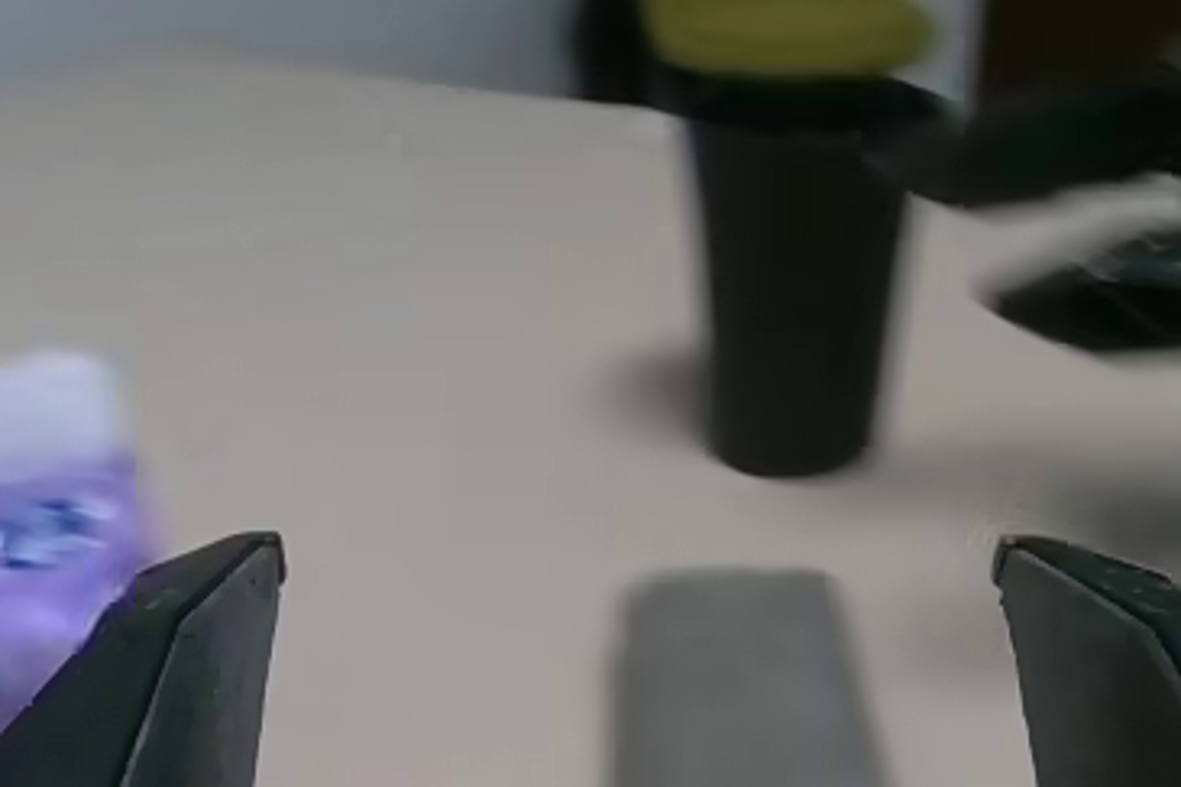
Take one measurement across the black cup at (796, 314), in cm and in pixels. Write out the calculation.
True span ≈ 12.9 cm
Opposite edges: (791, 474), (804, 83)
Span in the image = √((804 - 791)² + (474 - 83)²) = 391 px
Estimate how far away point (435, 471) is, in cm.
44.0
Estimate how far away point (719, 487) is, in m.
0.418
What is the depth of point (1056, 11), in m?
1.879
